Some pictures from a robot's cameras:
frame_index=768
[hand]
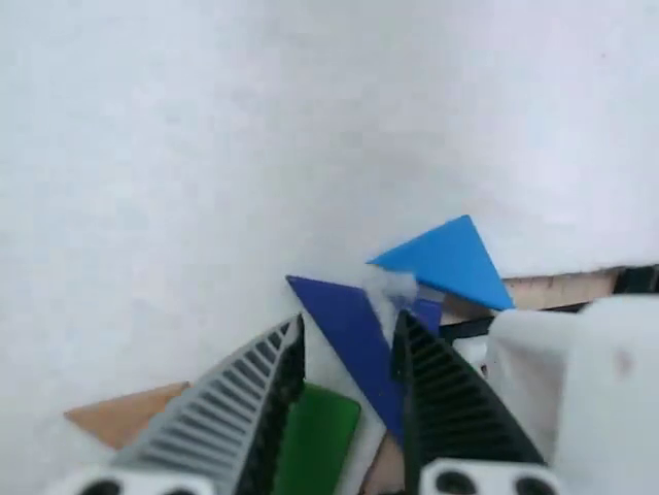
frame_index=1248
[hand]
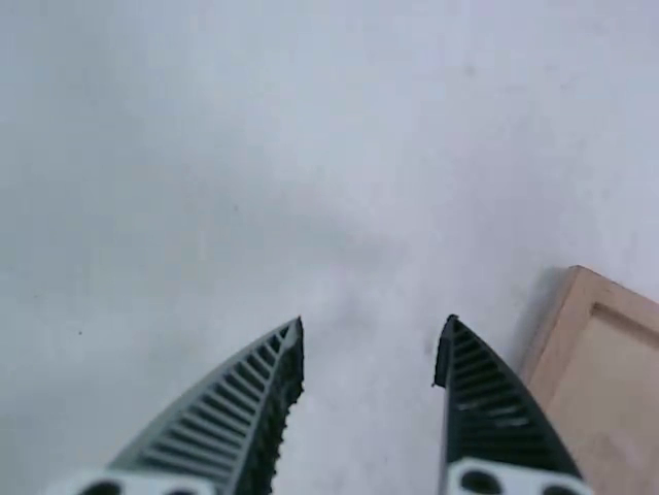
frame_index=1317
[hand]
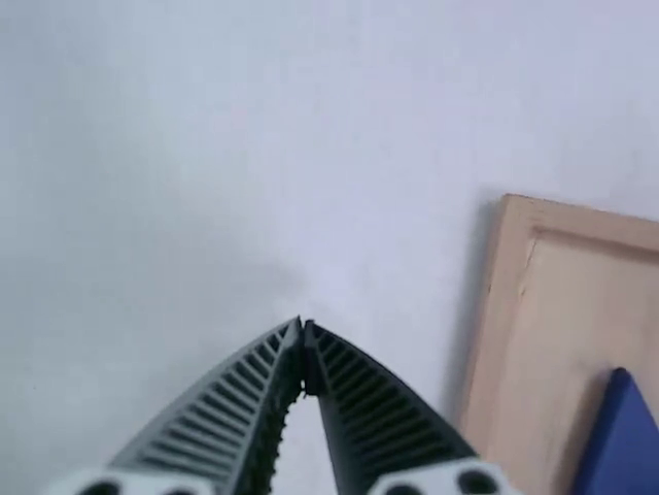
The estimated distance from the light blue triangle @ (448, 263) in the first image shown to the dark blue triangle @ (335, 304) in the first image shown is 38 mm.
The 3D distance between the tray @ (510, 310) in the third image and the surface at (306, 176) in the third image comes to 84 mm.
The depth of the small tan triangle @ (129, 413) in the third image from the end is 146 mm.
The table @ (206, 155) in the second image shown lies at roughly 164 mm from the camera.
